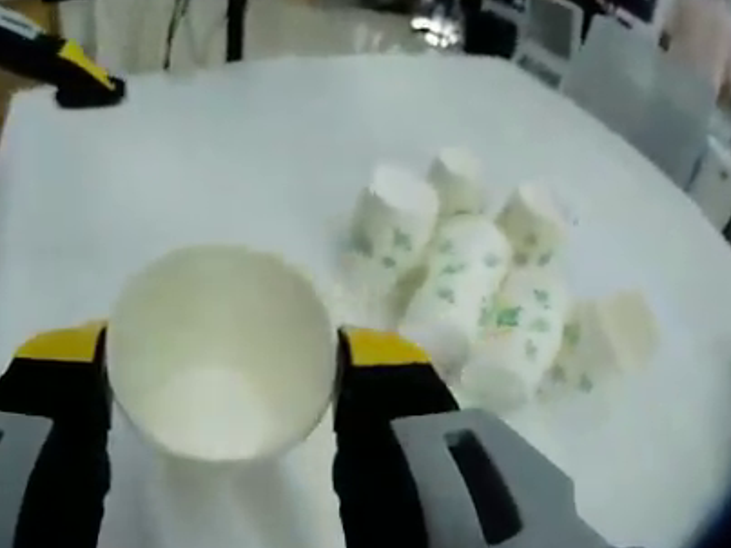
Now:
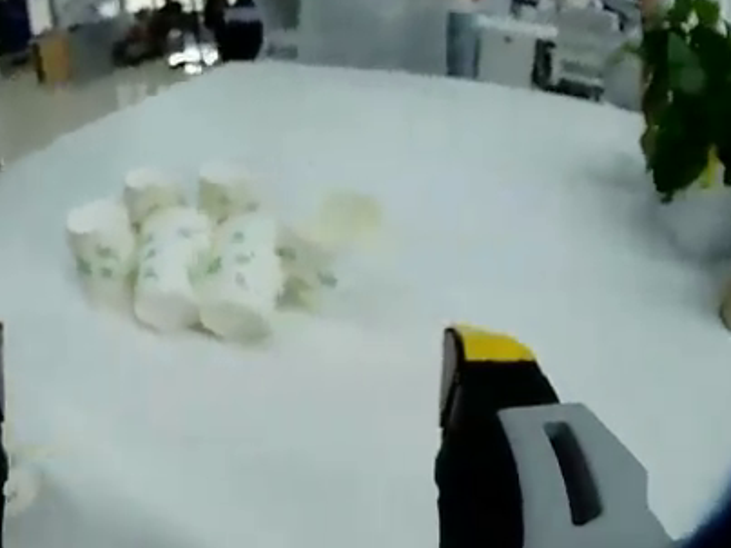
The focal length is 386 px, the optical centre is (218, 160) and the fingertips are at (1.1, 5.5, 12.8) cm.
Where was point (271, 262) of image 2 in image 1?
[556, 339]
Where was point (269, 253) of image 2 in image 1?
[559, 328]
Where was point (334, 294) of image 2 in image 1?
[585, 402]
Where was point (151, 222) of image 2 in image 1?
[454, 226]
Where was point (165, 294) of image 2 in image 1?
[448, 328]
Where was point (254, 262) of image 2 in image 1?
[547, 334]
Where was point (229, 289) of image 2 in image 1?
[513, 353]
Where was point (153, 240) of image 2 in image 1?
[452, 251]
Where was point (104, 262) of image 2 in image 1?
[393, 250]
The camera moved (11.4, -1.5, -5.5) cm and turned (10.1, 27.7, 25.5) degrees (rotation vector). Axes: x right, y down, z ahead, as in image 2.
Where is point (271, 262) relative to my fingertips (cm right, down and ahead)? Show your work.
In image 1: (556, 339)
Lens distortion: too large to triangulate
Estimated depth ≈ 27.6 cm
Right of the camera ≈ 3.9 cm
Down from the camera ≈ 7.5 cm
From the fingertips = (right, down, depth) − fingertips = (3.9, 7.5, 27.6) − (1.1, 5.5, 12.8) = (2.8, 2.0, 14.8) cm
Between the fingers? no
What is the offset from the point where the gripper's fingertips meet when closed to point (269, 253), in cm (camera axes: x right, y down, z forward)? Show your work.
In image 1: (559, 328)
Lens distortion: too large to triangulate
Estimated depth ≈ 28.0 cm
Right of the camera ≈ 3.8 cm
Down from the camera ≈ 6.9 cm
From the fingertips = (right, down, depth) − fingertips = (3.8, 6.9, 28.0) − (1.1, 5.5, 12.8) = (2.7, 1.4, 15.2) cm
Between the fingers? no
